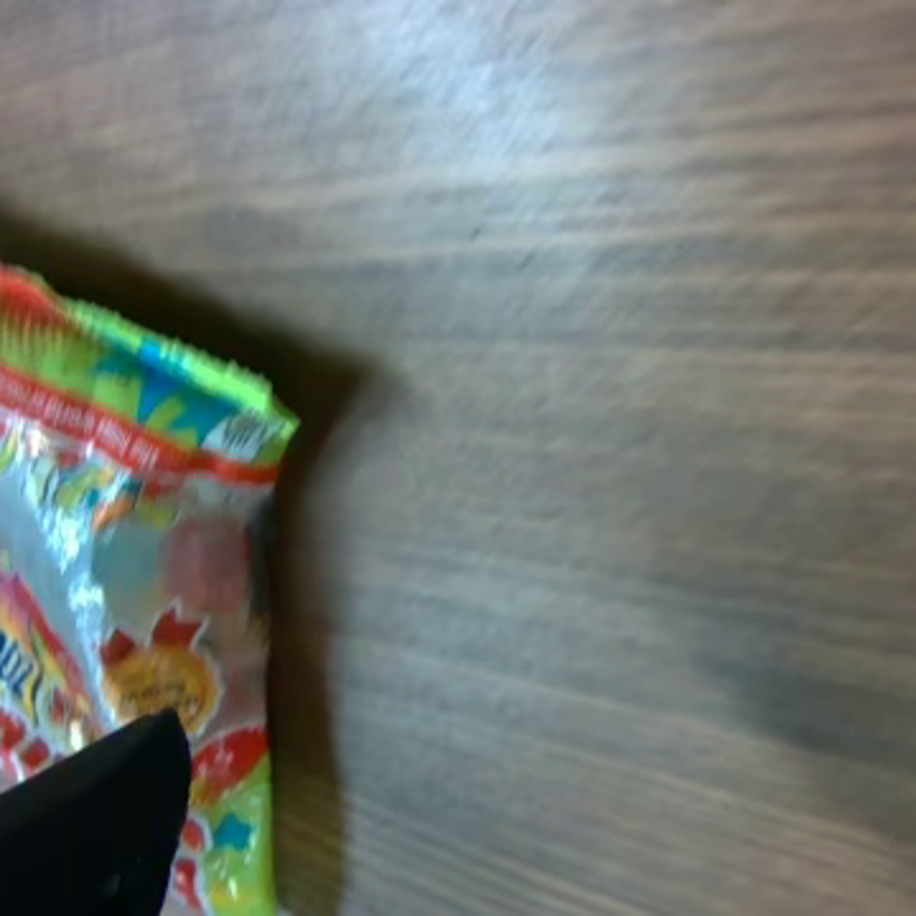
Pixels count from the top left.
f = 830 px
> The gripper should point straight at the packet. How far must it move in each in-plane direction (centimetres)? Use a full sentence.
Centering the claw on the packet means moving it 8.5 centimeters left and 1.0 centimeters up.
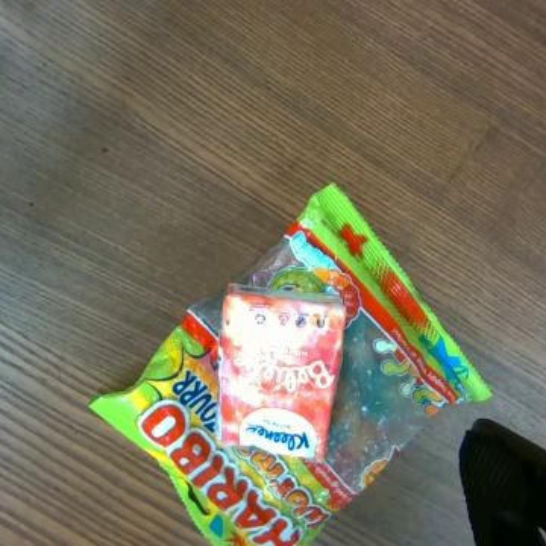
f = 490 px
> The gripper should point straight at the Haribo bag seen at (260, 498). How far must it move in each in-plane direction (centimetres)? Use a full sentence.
Centering the claw on the Haribo bag means moving it 2.1 centimeters right and 13.9 centimeters down.
